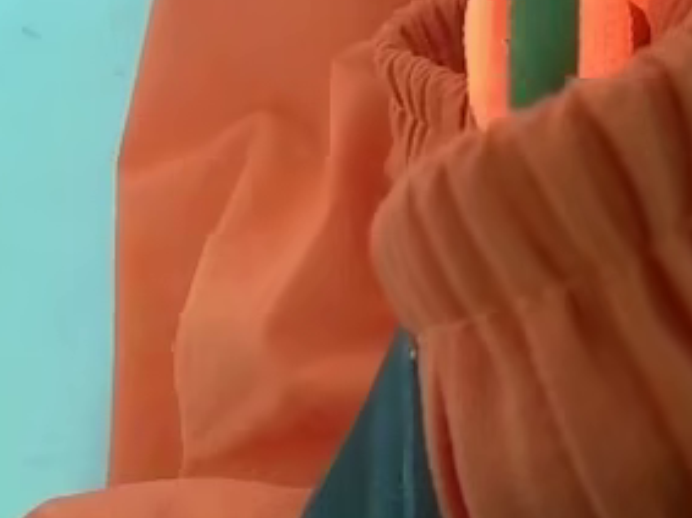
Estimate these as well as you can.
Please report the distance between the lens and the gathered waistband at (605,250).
About 6.7 centimeters

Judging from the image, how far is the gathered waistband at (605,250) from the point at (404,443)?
About 2.0 centimeters

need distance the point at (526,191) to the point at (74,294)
About 19.8 centimeters

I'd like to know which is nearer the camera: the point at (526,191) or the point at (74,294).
The point at (526,191)

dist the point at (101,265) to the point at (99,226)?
About 1.1 centimeters

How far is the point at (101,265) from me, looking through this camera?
About 24.6 centimeters

